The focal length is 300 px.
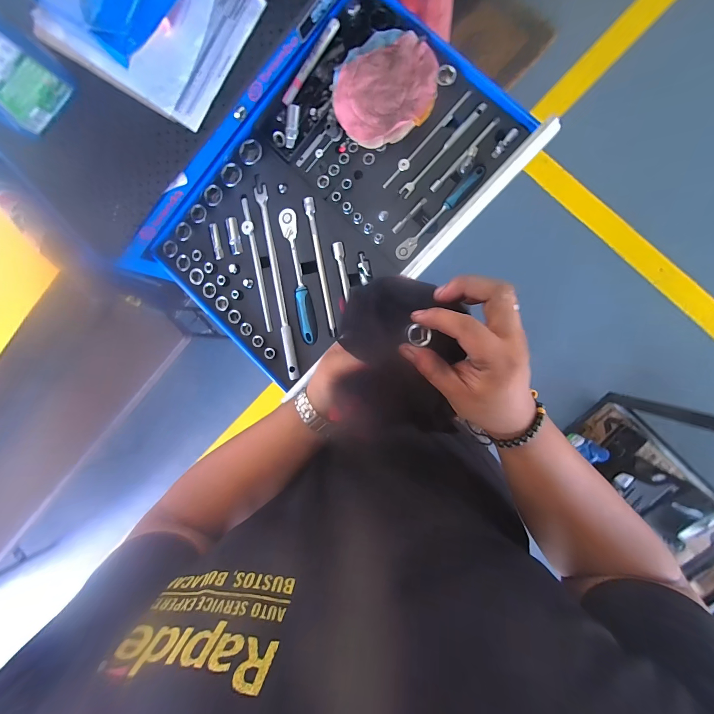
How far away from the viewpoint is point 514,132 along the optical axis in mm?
471

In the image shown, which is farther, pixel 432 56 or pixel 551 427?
pixel 432 56

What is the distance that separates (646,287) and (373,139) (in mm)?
1274

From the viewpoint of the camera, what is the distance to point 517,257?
1461 mm

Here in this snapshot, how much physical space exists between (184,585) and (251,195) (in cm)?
57.1

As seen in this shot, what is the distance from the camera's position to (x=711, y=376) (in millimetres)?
1142

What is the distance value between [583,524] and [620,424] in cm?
115.5

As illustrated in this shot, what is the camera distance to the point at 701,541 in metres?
0.85

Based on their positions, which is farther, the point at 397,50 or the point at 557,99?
the point at 557,99

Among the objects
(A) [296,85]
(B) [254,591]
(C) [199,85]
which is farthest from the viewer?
(A) [296,85]

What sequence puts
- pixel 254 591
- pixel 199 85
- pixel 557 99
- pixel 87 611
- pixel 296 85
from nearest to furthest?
pixel 254 591 < pixel 87 611 < pixel 199 85 < pixel 296 85 < pixel 557 99

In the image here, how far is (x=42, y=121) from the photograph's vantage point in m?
0.49

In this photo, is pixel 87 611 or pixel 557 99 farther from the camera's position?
pixel 557 99

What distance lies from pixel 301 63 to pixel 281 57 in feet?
0.18

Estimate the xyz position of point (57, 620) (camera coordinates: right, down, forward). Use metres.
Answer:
(-0.219, 0.193, 0.220)

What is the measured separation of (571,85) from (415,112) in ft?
4.18

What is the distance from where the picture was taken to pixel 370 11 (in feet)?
1.59

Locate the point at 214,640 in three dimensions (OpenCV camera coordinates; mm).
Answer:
(-78, 155, 165)

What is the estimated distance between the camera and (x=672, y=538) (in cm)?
90.5

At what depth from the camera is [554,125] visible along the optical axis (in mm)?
432

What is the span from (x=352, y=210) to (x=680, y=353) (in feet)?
4.68

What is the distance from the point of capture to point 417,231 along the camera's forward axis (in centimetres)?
50.3

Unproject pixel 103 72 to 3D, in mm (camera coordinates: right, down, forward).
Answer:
(-407, -457, 484)
